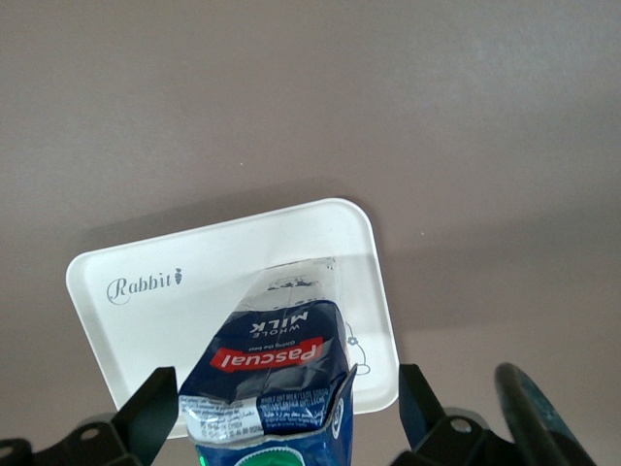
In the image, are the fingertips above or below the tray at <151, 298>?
Below
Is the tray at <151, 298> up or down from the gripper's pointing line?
Down
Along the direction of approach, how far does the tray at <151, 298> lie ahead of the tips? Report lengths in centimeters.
20.4 centimetres
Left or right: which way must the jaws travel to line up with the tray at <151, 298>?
Left
